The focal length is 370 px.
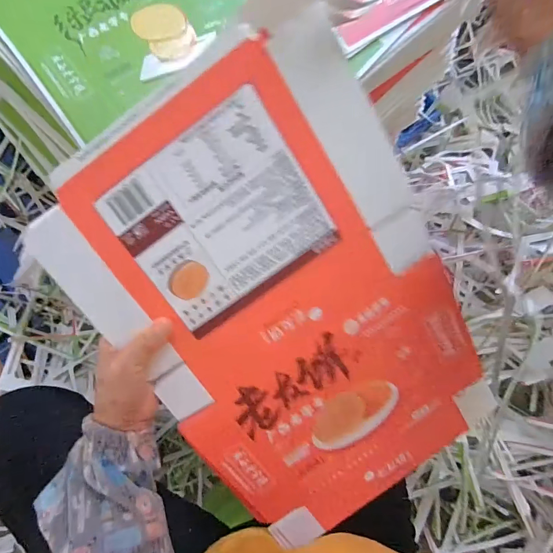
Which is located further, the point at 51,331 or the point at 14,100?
the point at 51,331

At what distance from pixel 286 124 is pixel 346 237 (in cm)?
10.6

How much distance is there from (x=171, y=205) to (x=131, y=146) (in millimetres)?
55

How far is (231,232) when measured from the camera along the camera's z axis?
31.8 centimetres

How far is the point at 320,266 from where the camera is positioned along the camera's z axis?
0.34 meters

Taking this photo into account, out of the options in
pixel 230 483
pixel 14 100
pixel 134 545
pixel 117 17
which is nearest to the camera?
pixel 134 545

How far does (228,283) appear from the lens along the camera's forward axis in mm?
322

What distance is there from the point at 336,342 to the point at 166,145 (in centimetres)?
23.0

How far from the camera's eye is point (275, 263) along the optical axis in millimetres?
327

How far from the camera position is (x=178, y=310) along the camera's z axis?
12.46 inches

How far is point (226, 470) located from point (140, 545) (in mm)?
103

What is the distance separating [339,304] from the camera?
349 mm

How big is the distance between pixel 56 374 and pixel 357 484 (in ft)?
1.71

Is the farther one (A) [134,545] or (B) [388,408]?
(B) [388,408]

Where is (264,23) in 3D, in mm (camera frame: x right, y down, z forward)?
(-13, -186, 302)

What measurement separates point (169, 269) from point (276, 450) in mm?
218

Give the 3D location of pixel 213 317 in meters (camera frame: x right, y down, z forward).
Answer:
(-0.060, 0.040, 0.324)

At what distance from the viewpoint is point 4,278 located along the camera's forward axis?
2.178 feet

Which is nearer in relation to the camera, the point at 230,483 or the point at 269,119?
the point at 269,119

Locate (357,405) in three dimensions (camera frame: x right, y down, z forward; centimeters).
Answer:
(8.2, 13.9, 38.2)

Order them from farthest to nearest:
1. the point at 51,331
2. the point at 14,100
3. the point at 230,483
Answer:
the point at 51,331
the point at 14,100
the point at 230,483

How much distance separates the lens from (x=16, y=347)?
56.7 centimetres

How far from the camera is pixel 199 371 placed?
1.077 ft
